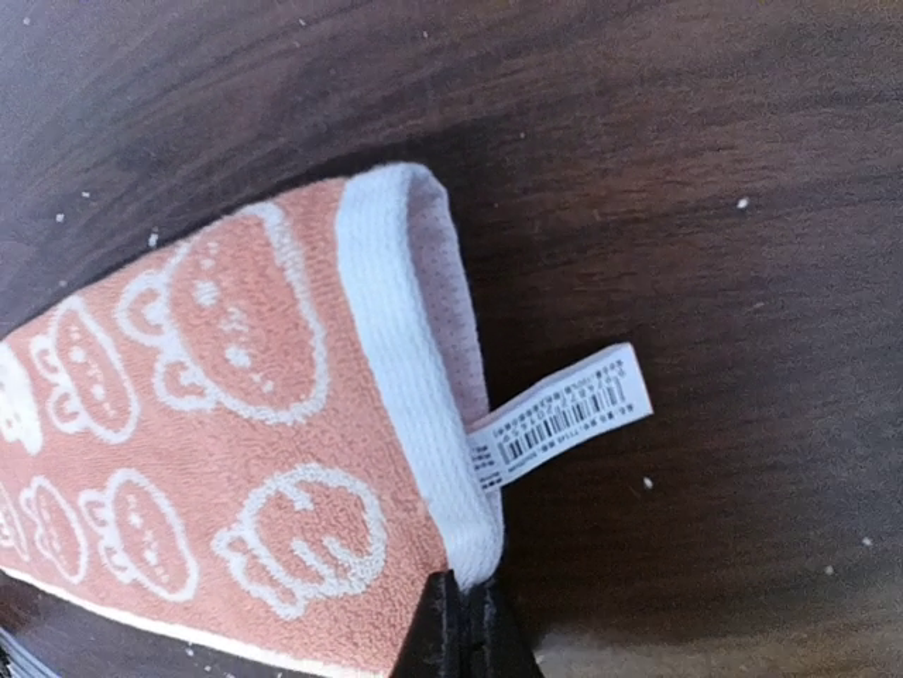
> Give an estimate of the overall length of the barcode label at pixel 597,396. Roughly is fine.
It's 36 mm long.
> need width of the barcode label at pixel 597,396
Roughly is fine.
It's about 15 mm across.
> what is distance of the towel at pixel 236,472 to the camera
Roughly is fine.
The towel at pixel 236,472 sits about 109 mm away.
> What's the length of the vector from the towel at pixel 236,472 to the barcode label at pixel 597,396? Roughly is fine.
Around 88 mm.
